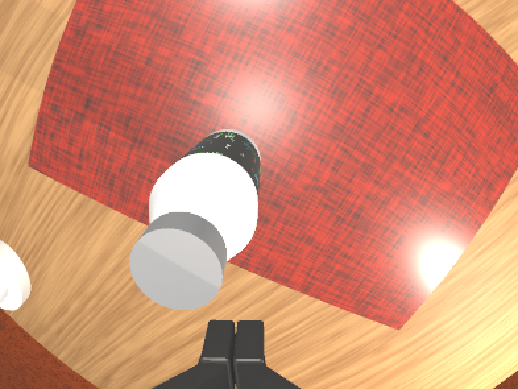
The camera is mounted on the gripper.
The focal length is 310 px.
1. As seen by the hand camera, should the hand move up or down to line up on the bottle at (187, 240)?
Up.
2. depth of the bottle at (187, 240)
Use meters.
0.087 meters.
3. In gripper-forward terms, how far away is the spot at (59, 189) from the tips, in meters?
0.157 meters.
4. In gripper coordinates, how is the spot at (30, 148) offset from the fingertips, in meters?
0.202 meters to the left, 0.055 meters up and 0.153 meters forward.
5. How far sideways must you move the gripper to be aligned with the bottle at (187, 240), in meters?
0.013 meters to the left.
